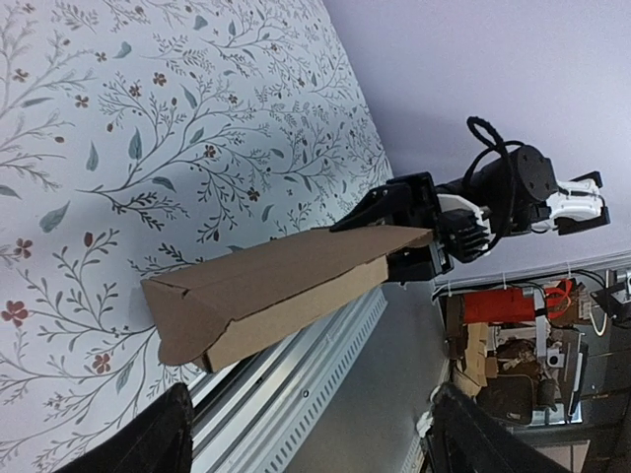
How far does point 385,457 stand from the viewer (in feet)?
1.706

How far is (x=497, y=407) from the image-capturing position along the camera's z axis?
1854 millimetres

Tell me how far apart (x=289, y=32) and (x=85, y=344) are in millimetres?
559

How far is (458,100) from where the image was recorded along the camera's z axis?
2.234ft

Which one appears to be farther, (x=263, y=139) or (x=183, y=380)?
(x=263, y=139)

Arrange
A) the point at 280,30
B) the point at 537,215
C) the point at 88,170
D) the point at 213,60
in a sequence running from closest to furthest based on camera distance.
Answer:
the point at 88,170 < the point at 537,215 < the point at 213,60 < the point at 280,30

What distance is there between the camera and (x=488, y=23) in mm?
578

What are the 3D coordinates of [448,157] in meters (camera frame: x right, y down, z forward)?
(0.322, -0.176, 0.741)

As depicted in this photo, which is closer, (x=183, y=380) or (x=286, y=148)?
(x=183, y=380)

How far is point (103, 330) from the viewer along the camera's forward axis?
21.7 centimetres

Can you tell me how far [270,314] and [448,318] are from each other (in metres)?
0.894

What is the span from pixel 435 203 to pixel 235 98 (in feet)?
0.877

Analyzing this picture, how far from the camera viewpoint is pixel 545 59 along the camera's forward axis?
547 mm

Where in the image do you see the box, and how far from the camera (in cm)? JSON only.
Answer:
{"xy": [276, 296], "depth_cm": 16.8}

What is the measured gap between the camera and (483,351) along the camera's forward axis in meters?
1.159

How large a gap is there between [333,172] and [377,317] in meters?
0.262

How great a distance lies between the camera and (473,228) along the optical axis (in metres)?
0.228

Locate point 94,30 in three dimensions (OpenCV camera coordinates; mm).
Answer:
(-210, -194, 237)
